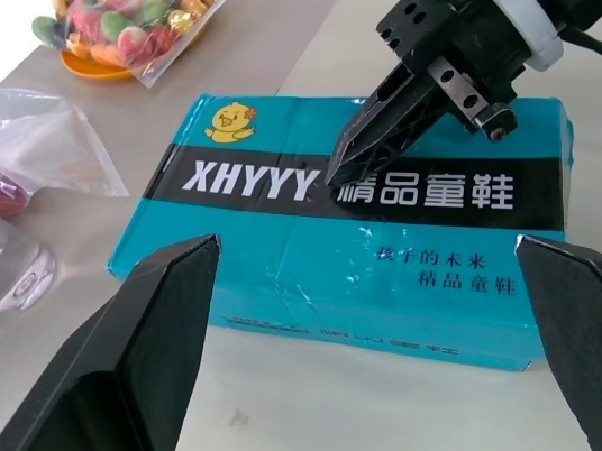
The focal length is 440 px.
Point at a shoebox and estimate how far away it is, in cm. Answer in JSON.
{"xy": [290, 275], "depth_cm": 20.9}
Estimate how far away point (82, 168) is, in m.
0.381
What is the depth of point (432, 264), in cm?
19.3
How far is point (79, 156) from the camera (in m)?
0.388
